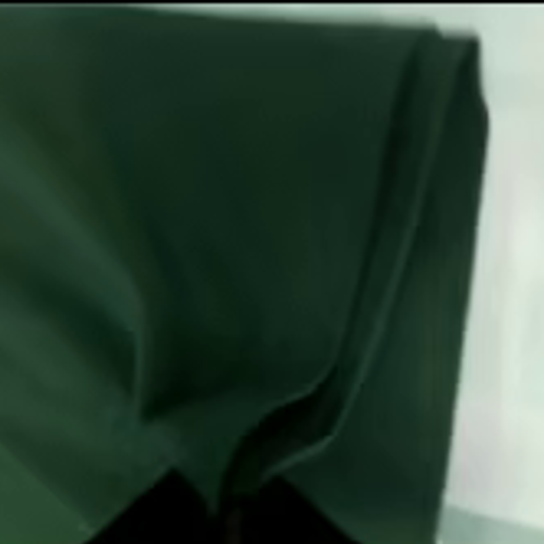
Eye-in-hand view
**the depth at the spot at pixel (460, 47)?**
194 millimetres

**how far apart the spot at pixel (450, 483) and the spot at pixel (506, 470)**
19 millimetres

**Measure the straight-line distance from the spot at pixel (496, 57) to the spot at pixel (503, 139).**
20 millimetres

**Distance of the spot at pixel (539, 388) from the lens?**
219 millimetres

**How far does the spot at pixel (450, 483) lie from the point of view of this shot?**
246 millimetres

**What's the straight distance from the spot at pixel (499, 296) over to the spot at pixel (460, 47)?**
67 millimetres

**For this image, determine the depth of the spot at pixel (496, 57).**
191 millimetres

